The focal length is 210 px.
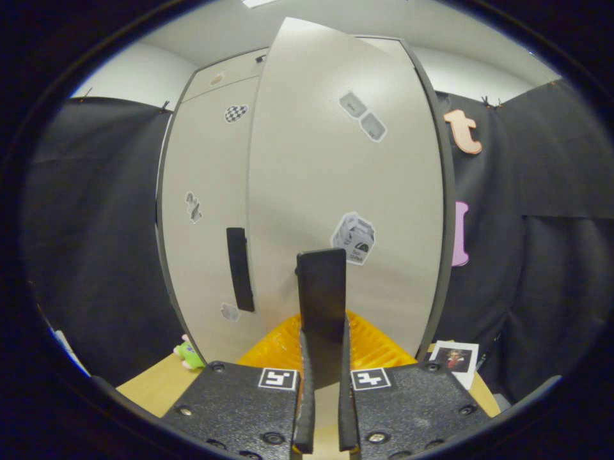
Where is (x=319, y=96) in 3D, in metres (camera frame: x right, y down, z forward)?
(0.006, -0.110, 0.119)

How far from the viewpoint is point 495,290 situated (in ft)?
0.922

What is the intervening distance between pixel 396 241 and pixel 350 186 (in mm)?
51

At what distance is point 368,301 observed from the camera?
132mm

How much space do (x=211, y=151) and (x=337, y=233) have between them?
11.8 centimetres

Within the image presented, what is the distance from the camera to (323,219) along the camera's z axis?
128mm

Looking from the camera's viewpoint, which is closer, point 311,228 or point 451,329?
point 311,228

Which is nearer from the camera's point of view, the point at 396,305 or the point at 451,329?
the point at 396,305

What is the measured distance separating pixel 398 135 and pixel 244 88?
0.130 m

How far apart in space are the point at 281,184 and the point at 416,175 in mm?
91

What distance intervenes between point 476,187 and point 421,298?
0.318m

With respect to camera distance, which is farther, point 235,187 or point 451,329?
point 451,329

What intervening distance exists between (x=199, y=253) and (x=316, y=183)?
0.355ft

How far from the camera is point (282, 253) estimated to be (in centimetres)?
13.2

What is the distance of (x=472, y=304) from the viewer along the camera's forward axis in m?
0.297

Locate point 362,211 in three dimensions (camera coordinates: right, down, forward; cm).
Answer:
(3.6, -1.3, 12.6)

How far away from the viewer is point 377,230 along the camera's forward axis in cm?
12.7

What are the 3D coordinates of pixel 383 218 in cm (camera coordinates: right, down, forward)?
(4.9, -0.8, 12.6)

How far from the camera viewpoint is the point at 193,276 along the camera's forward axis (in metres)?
0.151

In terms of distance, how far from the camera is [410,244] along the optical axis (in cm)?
12.6

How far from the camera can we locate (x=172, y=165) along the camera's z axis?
14.1cm
